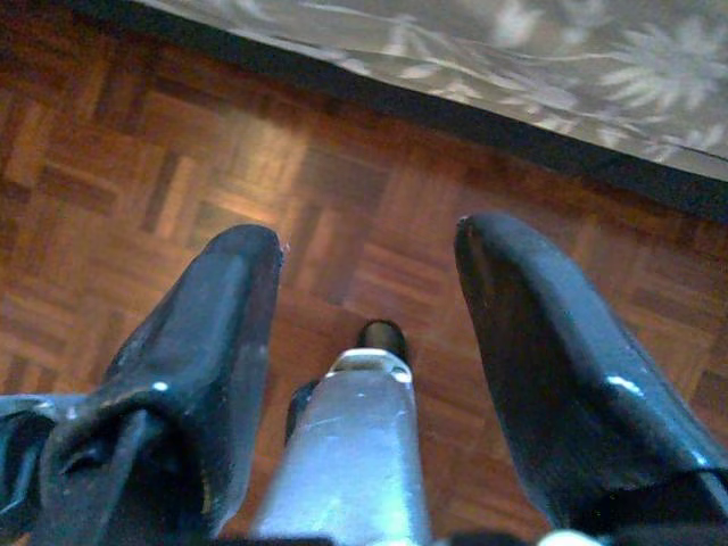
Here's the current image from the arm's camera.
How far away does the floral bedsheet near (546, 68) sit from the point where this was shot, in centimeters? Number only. 38.2
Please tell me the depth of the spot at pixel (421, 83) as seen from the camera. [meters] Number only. 0.465
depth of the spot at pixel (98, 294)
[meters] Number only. 0.712
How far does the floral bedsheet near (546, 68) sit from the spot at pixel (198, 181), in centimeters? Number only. 50.2
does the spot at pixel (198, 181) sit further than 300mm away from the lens yes
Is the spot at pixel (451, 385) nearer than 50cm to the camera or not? no
